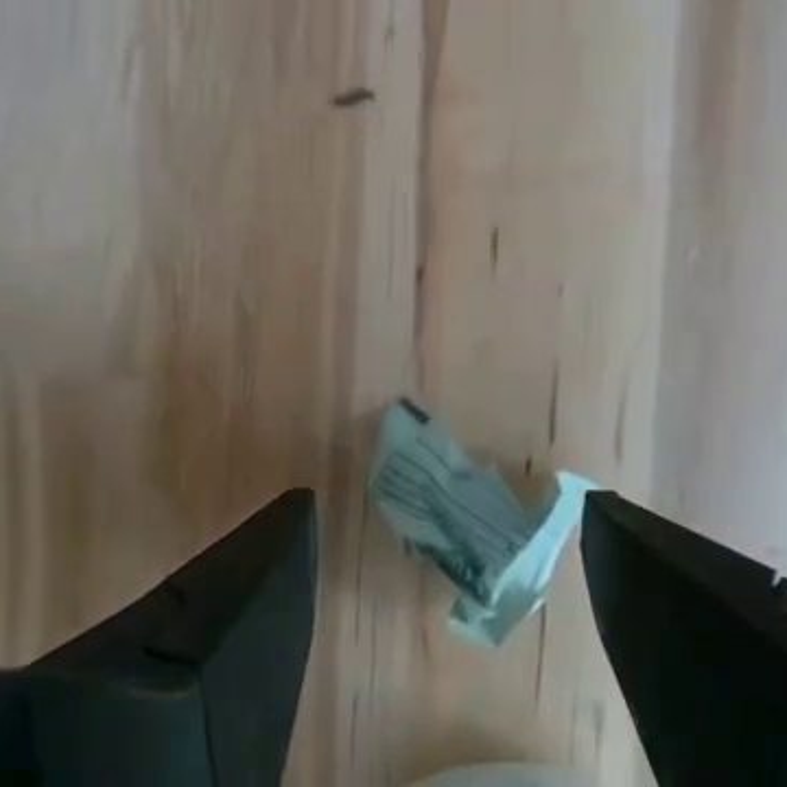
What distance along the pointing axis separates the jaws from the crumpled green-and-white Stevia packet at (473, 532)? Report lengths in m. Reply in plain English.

The forward distance from the fingertips along the tool axis to the crumpled green-and-white Stevia packet at (473, 532) is 0.007 meters.

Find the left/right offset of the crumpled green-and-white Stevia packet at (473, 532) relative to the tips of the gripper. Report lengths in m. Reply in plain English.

Compared with the fingertips, the crumpled green-and-white Stevia packet at (473, 532) sits off to the side by 0.003 meters to the right.

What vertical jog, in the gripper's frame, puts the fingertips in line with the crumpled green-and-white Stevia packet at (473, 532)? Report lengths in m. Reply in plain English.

According to the wrist camera, the crumpled green-and-white Stevia packet at (473, 532) sits relative to the claw's center line at 0.007 meters down.

